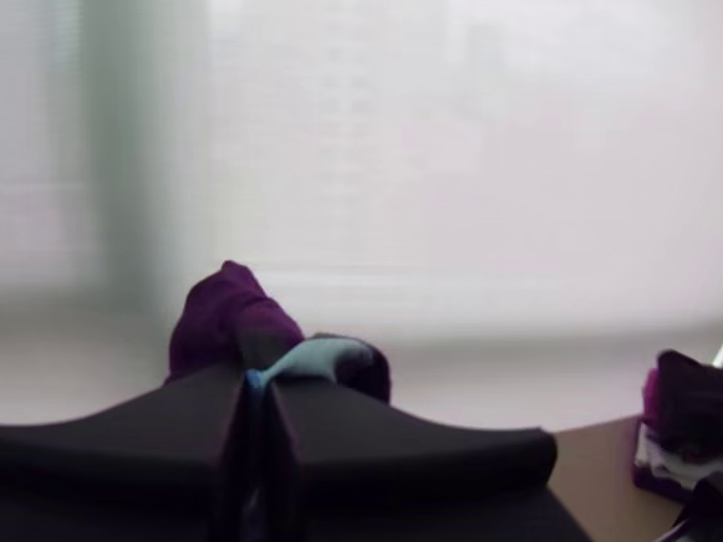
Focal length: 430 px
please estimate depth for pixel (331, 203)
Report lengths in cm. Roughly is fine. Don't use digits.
forty-six centimetres
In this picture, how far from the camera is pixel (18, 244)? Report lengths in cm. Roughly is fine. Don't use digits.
forty centimetres
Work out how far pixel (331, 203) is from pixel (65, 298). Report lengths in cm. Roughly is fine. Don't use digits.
thirty-six centimetres
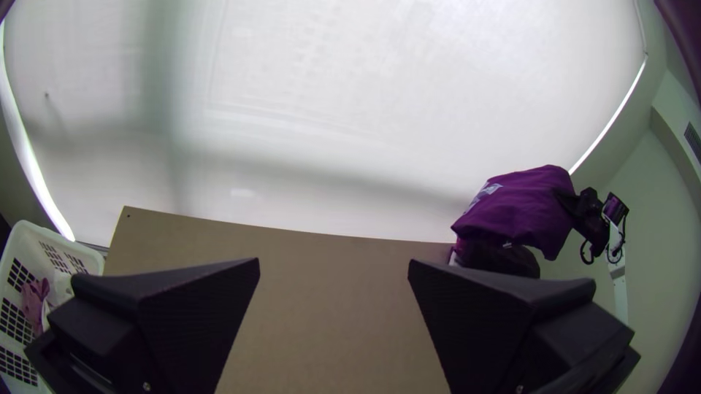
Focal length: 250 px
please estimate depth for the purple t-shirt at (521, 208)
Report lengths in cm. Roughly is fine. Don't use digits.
thirty-nine centimetres
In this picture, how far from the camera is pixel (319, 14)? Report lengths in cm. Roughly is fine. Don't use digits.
thirty centimetres
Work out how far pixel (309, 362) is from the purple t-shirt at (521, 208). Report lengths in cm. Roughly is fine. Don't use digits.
fifty centimetres
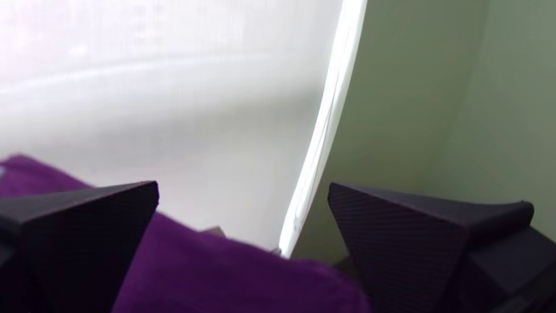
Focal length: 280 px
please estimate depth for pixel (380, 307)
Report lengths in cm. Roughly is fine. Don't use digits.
seven centimetres
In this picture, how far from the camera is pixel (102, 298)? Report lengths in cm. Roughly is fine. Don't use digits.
six centimetres
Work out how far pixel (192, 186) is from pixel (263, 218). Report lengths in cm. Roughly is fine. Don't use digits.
twenty-four centimetres
